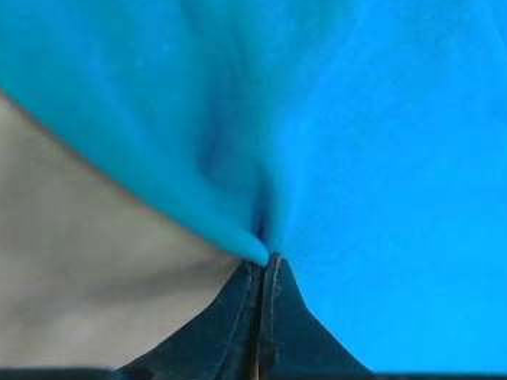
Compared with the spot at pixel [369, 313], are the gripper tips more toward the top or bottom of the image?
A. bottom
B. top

B

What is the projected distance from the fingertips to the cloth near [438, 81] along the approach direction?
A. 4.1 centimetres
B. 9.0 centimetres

A

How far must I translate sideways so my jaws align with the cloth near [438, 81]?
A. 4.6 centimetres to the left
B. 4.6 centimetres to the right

B

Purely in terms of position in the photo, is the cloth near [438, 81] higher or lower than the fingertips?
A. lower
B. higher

B

